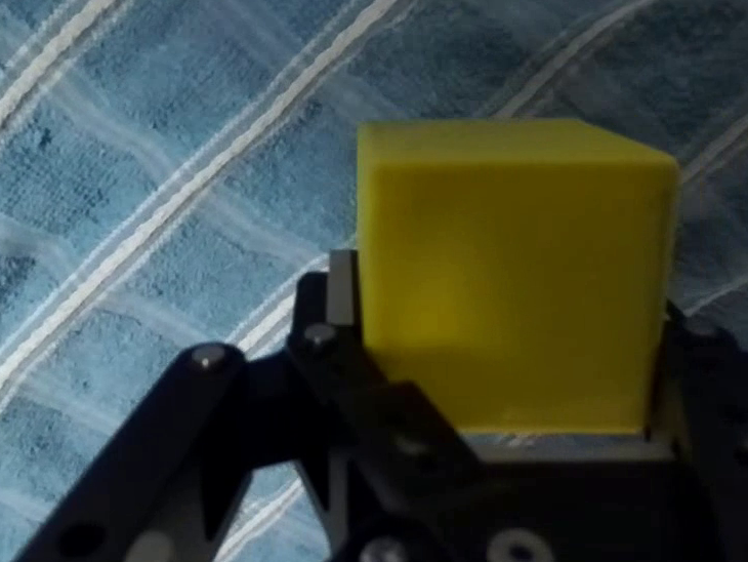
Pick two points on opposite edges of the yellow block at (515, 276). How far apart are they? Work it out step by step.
Physical span ~ 5.2 cm
Edge pixels: (359, 276), (666, 276)
Span in pixels = 666 - 359 = 307 px
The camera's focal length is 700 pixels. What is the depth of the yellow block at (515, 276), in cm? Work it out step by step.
Distance = focal length * physical span / span in pixels = 700 * 5.2 / 307 = 11.9 cm
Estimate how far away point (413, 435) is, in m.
0.092
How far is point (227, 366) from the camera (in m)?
0.116
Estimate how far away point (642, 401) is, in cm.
12.5
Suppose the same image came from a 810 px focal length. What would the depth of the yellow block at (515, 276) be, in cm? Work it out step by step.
Distance = focal length * physical span / span in pixels = 810 * 5.2 / 307 = 13.7 cm
